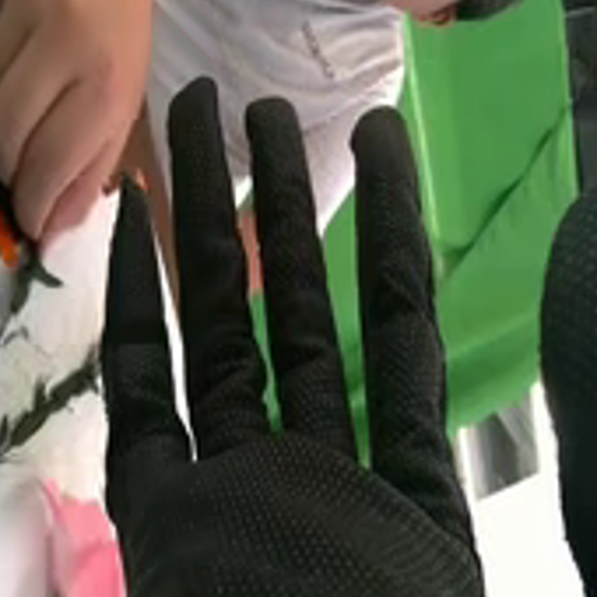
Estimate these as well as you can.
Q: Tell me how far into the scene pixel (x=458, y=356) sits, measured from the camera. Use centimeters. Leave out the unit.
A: 128.8
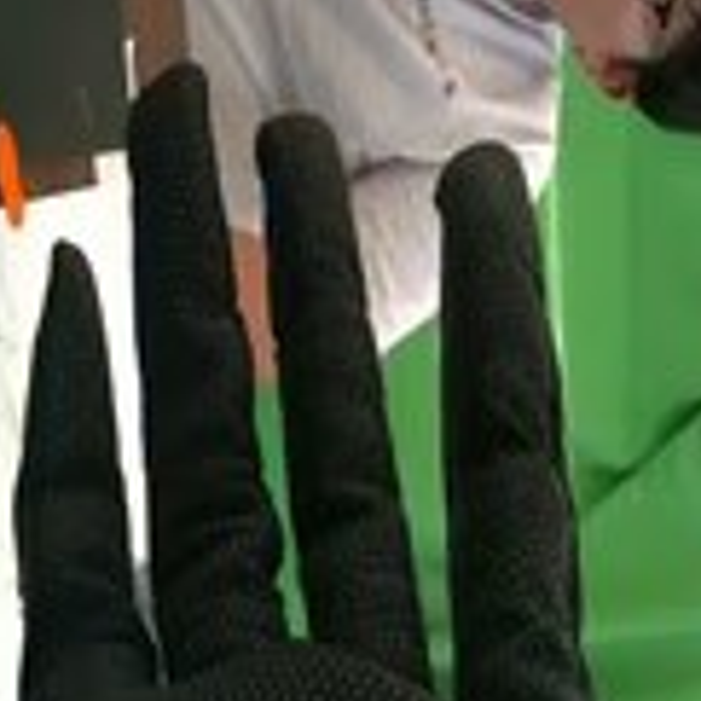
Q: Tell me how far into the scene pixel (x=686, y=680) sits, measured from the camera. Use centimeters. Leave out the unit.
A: 125.0
